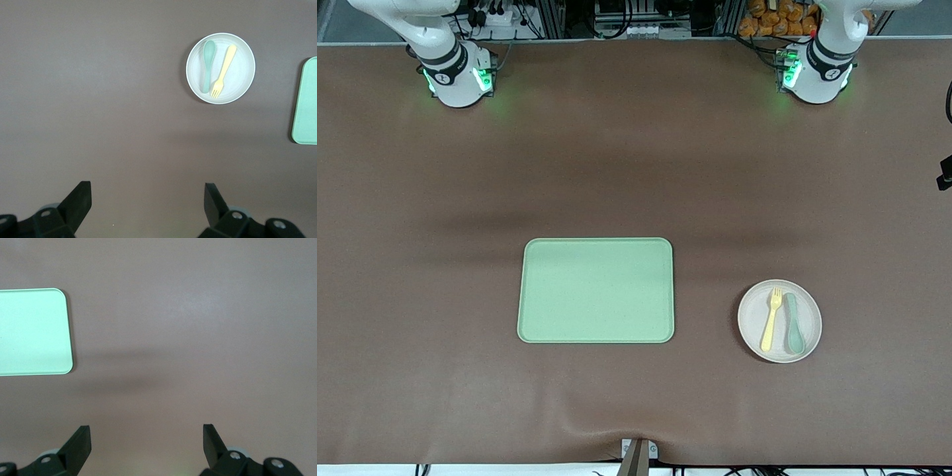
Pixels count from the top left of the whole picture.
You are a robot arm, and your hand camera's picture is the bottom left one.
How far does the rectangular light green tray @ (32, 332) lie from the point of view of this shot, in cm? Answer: 60.0 centimetres
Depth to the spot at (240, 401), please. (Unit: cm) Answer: 62.8 centimetres
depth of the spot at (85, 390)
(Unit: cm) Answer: 63.4 centimetres
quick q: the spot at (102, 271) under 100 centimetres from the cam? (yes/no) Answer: yes
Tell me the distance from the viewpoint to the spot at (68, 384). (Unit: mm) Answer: 632 millimetres
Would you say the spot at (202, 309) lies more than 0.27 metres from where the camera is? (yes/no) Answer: yes
